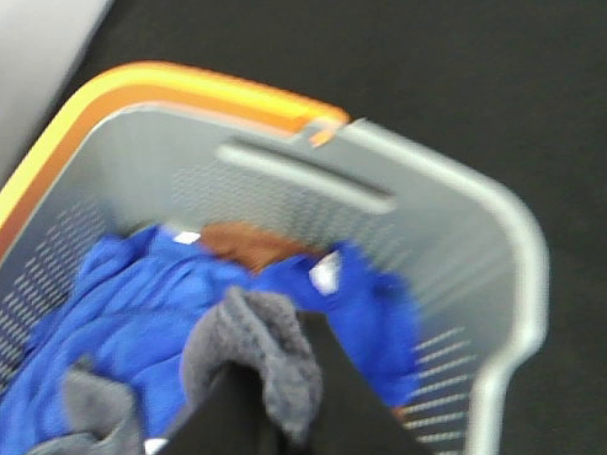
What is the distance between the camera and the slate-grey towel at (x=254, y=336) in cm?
9.4 cm
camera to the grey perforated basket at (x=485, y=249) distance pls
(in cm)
34.5 cm
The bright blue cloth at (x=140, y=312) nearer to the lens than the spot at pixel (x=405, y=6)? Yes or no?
yes
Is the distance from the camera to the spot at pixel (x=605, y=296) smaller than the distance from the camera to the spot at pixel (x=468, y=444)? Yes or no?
no
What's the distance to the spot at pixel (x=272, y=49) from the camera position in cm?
56.1 cm
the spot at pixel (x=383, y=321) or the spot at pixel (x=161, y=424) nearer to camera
the spot at pixel (x=161, y=424)
